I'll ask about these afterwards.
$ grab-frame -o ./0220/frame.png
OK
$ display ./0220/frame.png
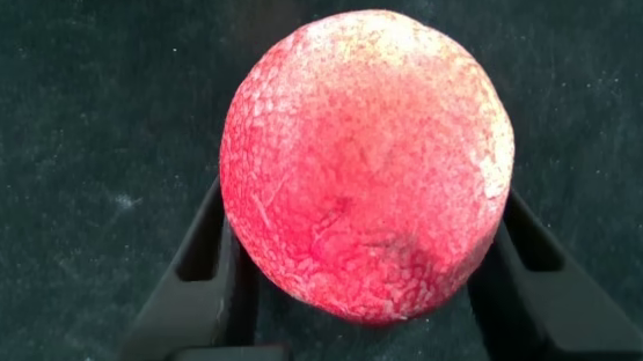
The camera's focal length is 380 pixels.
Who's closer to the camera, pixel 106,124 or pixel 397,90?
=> Pixel 397,90.
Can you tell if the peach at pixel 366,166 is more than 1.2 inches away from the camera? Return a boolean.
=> True
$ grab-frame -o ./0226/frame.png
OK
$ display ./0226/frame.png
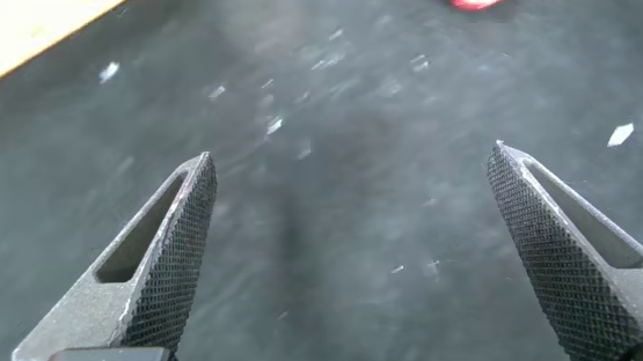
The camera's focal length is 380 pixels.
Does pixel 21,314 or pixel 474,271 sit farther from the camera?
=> Pixel 474,271.
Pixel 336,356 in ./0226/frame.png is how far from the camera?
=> 6.8 inches.
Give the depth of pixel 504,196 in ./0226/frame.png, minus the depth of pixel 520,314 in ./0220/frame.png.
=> 1.8 inches.
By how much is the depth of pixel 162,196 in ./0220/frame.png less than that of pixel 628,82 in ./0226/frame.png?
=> 5.9 inches.
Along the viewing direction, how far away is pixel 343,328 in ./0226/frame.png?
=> 7.0 inches.
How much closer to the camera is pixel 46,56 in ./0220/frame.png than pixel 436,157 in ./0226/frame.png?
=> 4.3 inches.
